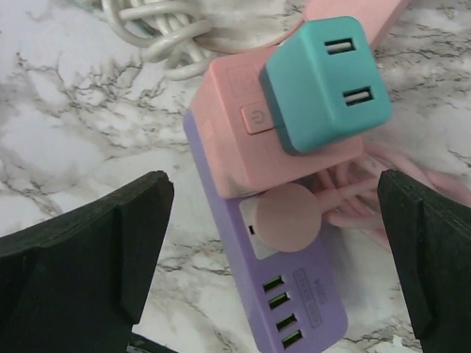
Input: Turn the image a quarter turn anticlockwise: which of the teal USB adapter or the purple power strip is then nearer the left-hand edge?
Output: the teal USB adapter
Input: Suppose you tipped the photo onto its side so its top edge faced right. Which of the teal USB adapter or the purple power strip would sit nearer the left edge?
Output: the purple power strip
